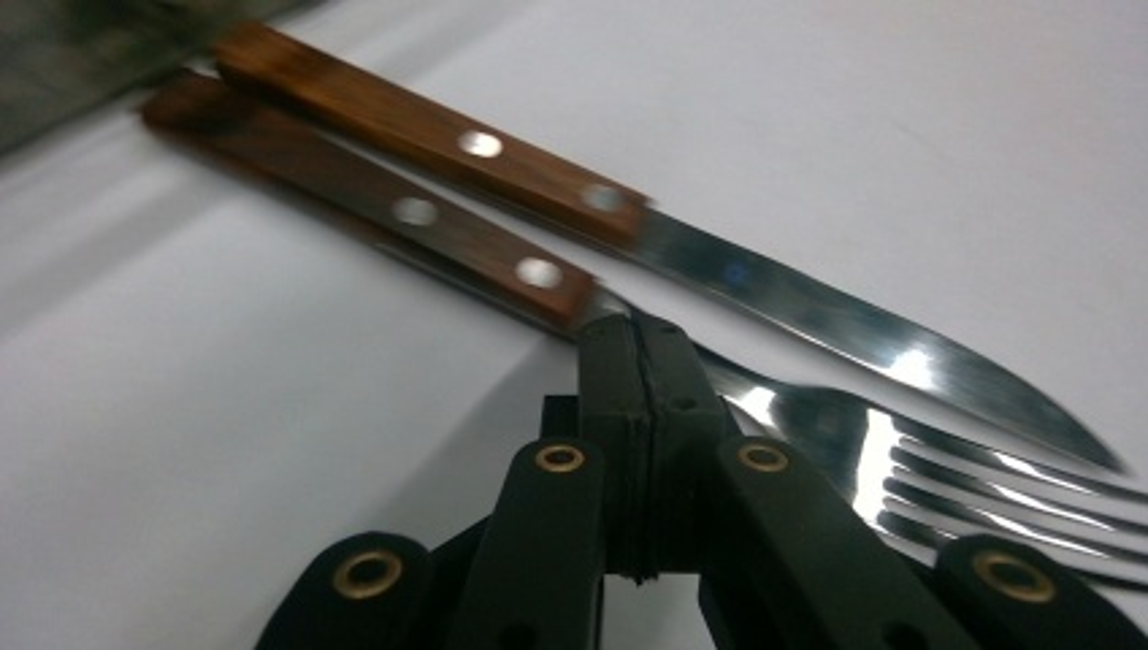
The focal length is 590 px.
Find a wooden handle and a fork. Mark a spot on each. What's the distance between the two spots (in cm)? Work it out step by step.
Wooden handle: at (269, 63), depth ≈ 12.3 cm
Fork: at (935, 488), depth ≈ 11.2 cm
Gap in the image plane ≈ 15.9 cm
Depth gap = 12.3 - 11.2 = 1.1 cm
Straight-line distance = √(gap in the image plane² + depth gap²) = √(15.9² + 1.1²) = 15.9 cm
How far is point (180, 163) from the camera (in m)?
0.122
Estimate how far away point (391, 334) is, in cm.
11.3
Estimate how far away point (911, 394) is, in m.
0.122
